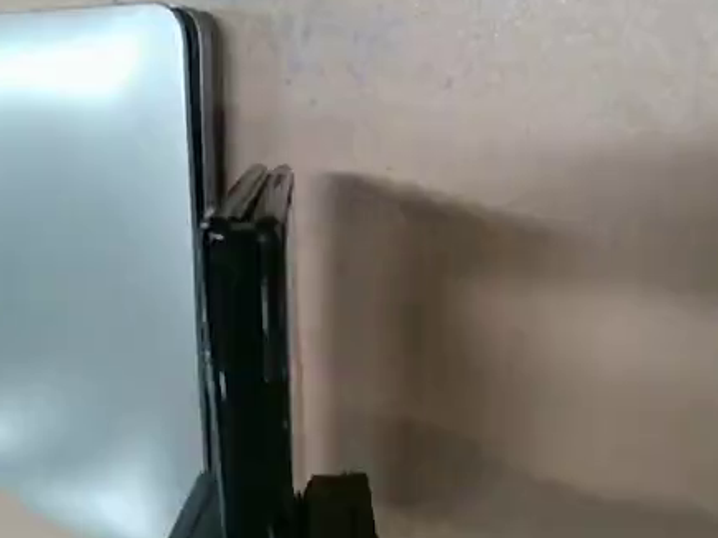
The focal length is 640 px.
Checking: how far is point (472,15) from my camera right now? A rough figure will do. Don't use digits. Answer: fifteen centimetres
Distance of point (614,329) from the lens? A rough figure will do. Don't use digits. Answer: fourteen centimetres
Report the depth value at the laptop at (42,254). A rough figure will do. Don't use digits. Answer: twenty-three centimetres
